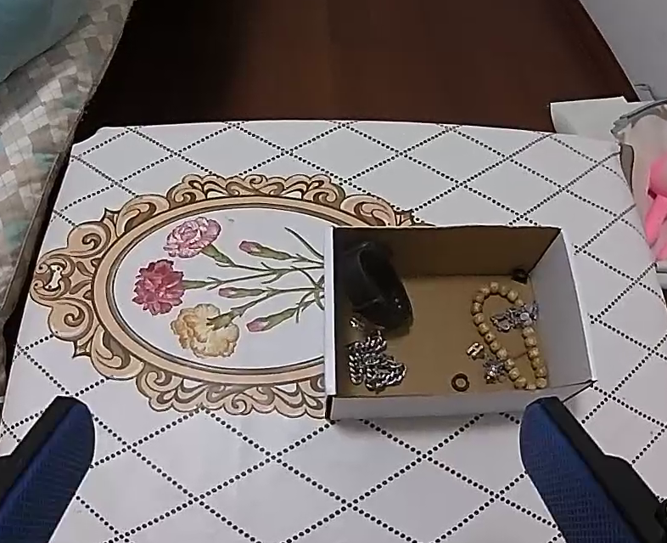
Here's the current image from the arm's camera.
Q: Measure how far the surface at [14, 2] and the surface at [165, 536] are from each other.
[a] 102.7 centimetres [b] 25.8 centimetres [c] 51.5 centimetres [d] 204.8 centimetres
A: c
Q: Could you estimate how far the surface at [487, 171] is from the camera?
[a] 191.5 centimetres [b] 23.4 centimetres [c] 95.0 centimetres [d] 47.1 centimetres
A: d
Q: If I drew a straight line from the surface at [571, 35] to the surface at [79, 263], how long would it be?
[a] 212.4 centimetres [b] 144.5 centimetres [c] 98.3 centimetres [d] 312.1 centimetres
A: b
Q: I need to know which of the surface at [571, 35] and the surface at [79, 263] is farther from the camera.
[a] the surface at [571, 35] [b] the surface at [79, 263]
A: a
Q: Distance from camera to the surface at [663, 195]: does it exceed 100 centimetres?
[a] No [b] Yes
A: a
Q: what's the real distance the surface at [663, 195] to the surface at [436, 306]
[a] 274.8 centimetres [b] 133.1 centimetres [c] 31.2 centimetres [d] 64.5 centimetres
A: d
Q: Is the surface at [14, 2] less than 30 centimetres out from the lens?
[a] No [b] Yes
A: a
